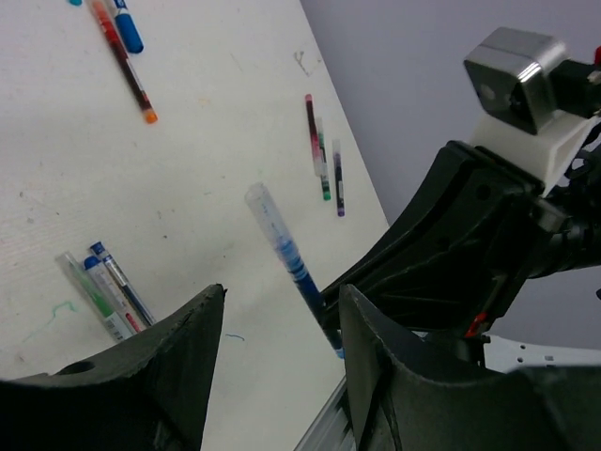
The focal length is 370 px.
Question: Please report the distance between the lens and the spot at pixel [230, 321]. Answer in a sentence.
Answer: The estimated depth of the spot at pixel [230, 321] from the camera is 35 centimetres.

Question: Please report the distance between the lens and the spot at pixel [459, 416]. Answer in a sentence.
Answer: The estimated depth of the spot at pixel [459, 416] from the camera is 5 centimetres.

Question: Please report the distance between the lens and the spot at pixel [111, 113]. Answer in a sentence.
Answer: The estimated depth of the spot at pixel [111, 113] from the camera is 31 centimetres.

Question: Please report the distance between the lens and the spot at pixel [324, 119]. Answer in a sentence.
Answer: The estimated depth of the spot at pixel [324, 119] from the camera is 62 centimetres.

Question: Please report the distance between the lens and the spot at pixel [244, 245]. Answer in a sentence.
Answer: The estimated depth of the spot at pixel [244, 245] from the camera is 39 centimetres.

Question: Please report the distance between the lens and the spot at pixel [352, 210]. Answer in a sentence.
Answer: The estimated depth of the spot at pixel [352, 210] from the camera is 61 centimetres.

